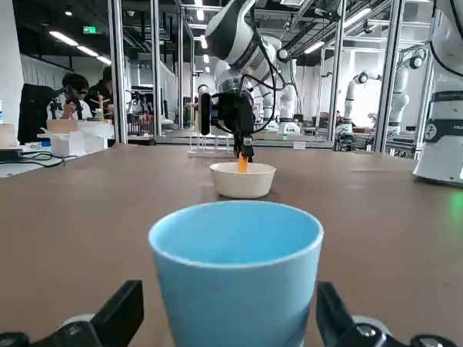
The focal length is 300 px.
Please report the distance between the lens and the cup at x=235, y=284. Give it in m. Answer: 0.105
To aim at the cup at x=235, y=284, where should the TCP go, across and up or down? Give it in m. Count right and down as positive. Answer: 0.005, -0.023
